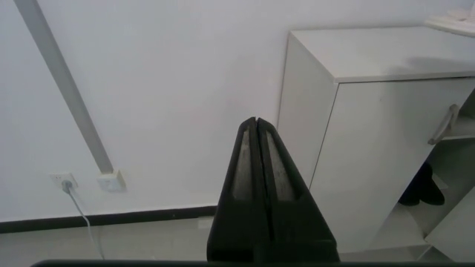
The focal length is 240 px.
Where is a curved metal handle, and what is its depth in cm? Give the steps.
Pixel: (447, 124)
Edge pixels: (434, 144), (458, 107)
Size in the image = √((458 − 434)² + (144 − 107)²) = 44 px
True size ≈ 8.7 cm
Distance from the camera = focal length × true size ÷ size in the image = 240 × 8.7 ÷ 44 = 47.5 cm
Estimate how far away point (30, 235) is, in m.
1.096
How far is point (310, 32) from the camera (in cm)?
62.6
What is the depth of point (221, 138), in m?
0.878
